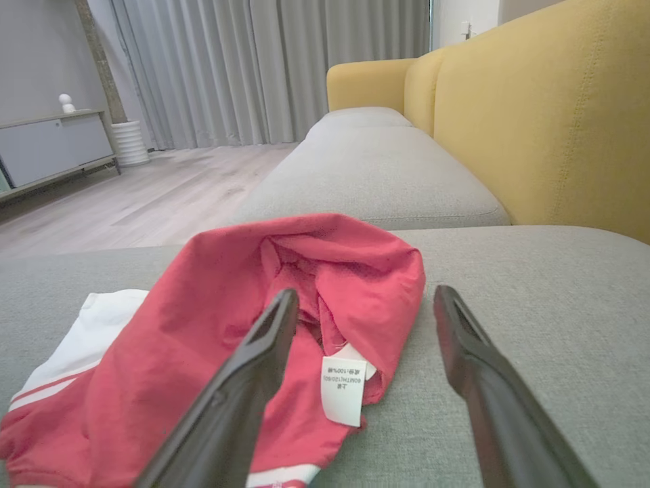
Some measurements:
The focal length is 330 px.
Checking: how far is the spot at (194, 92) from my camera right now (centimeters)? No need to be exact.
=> Around 373 cm
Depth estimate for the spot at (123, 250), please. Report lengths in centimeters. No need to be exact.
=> Around 50 cm
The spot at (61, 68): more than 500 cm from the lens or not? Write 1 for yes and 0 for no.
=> 0
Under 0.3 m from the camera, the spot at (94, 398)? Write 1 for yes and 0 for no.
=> 1
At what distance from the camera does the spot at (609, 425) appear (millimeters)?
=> Around 160 mm
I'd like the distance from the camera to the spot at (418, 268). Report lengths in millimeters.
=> Around 249 mm
